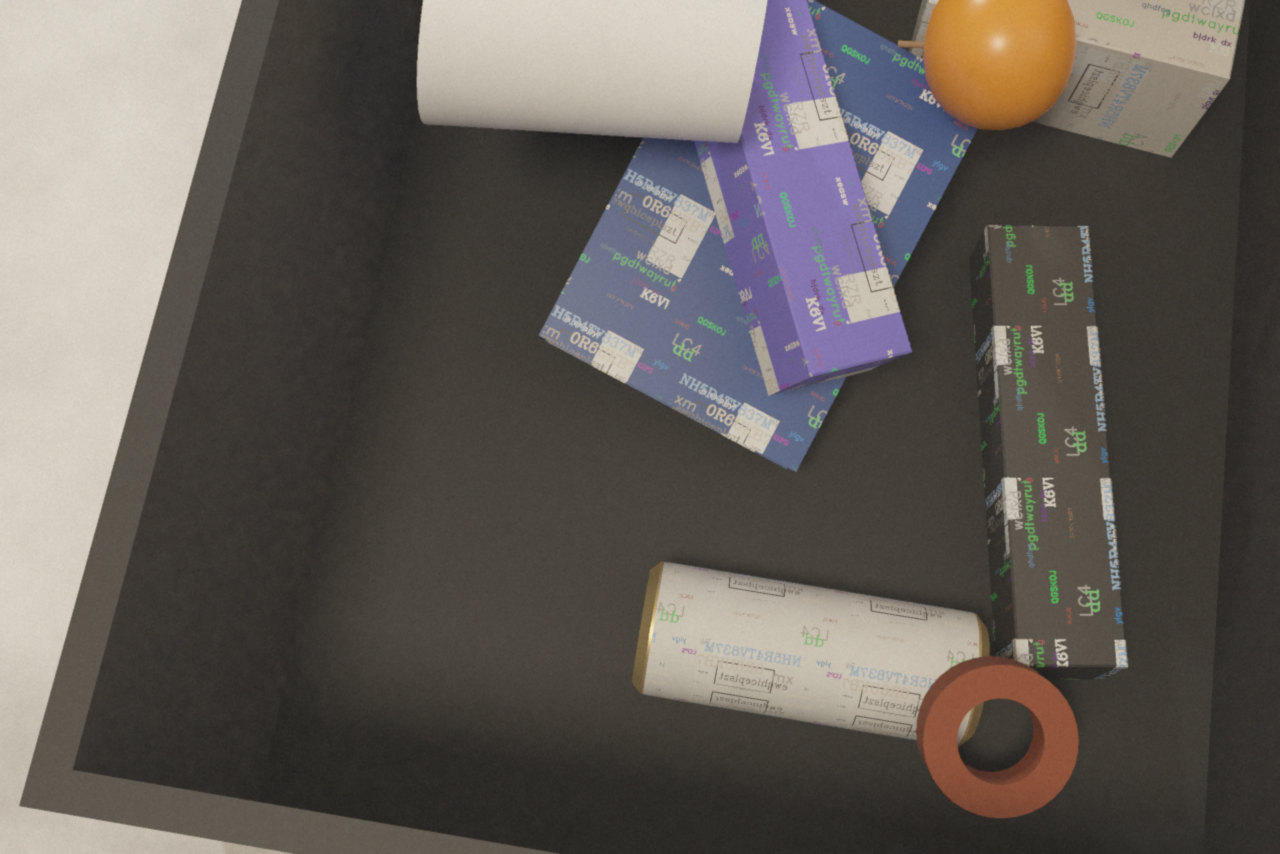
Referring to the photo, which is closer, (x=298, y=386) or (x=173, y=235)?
(x=298, y=386)

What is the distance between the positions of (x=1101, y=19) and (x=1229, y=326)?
14.8 centimetres

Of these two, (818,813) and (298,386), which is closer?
(298,386)

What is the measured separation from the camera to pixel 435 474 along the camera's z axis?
661 mm

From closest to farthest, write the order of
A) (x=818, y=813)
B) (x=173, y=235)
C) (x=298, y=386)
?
(x=298, y=386) → (x=818, y=813) → (x=173, y=235)

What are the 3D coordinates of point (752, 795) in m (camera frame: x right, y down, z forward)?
(0.045, 0.149, 0.624)

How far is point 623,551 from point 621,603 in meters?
0.02

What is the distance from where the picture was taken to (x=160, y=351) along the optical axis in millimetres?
446

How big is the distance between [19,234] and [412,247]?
0.580 ft

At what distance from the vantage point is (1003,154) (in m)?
0.71

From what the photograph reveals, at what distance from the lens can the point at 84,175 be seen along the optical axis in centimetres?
70.3

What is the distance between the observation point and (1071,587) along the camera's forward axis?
0.61m

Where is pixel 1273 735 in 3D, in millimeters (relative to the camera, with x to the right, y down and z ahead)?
(233, 114, 569)

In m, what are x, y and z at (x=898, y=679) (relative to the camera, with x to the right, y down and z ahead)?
(0.098, 0.096, 0.586)

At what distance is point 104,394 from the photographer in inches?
26.47

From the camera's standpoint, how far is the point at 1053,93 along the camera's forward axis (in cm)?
58.4

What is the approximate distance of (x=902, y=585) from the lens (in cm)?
65.0

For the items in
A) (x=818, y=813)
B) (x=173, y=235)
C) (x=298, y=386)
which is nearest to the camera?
(x=298, y=386)

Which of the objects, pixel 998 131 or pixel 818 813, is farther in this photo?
pixel 998 131

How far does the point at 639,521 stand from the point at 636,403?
0.05m

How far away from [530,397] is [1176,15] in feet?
1.04

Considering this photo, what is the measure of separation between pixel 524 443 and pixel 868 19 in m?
0.26

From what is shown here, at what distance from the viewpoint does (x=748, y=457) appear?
66.5 centimetres
